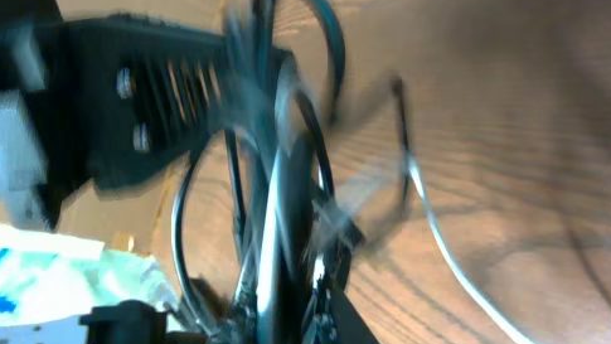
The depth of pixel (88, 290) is 883 millimetres.
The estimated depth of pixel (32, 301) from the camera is 827 millimetres.
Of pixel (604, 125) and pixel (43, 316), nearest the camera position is pixel (604, 125).
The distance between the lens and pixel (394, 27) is 383 millimetres.
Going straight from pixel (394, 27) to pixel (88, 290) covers 858 millimetres.
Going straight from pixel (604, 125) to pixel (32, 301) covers 1002 millimetres.
